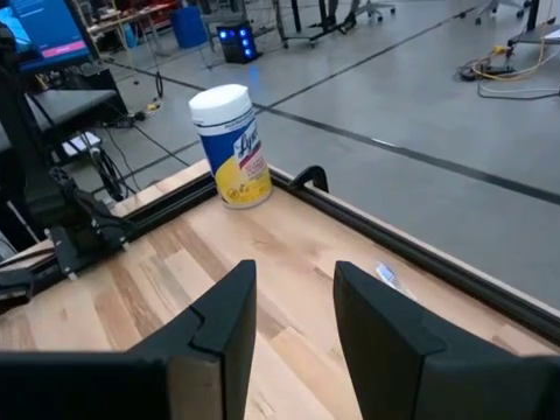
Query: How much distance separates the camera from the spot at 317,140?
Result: About 283.5 cm
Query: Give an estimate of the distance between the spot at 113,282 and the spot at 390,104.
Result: About 287.5 cm
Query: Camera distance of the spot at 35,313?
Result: About 61.3 cm
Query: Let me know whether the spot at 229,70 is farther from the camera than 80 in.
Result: Yes
